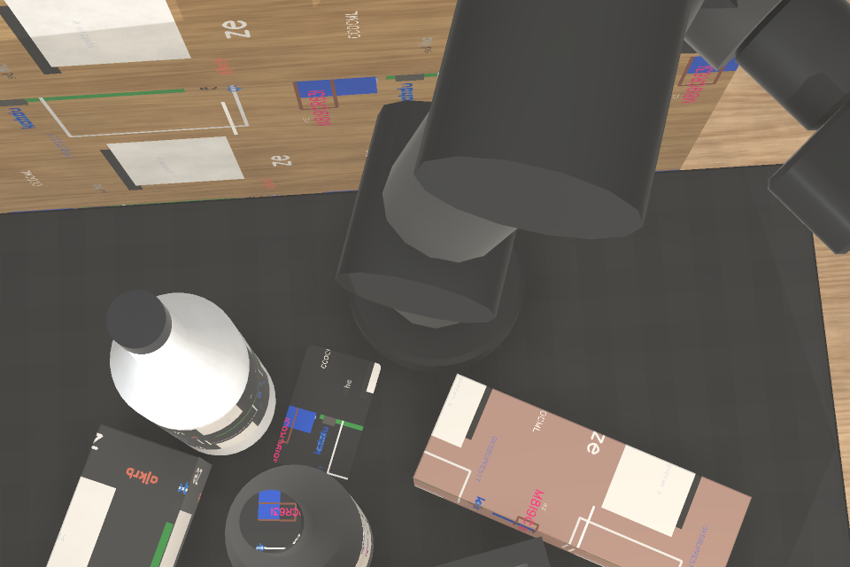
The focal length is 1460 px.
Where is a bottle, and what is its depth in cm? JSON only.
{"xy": [189, 370], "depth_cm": 79.7}
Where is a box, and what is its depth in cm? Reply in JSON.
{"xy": [575, 485], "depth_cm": 93.7}
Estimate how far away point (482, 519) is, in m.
1.003
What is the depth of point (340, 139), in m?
1.416
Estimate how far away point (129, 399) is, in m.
0.828
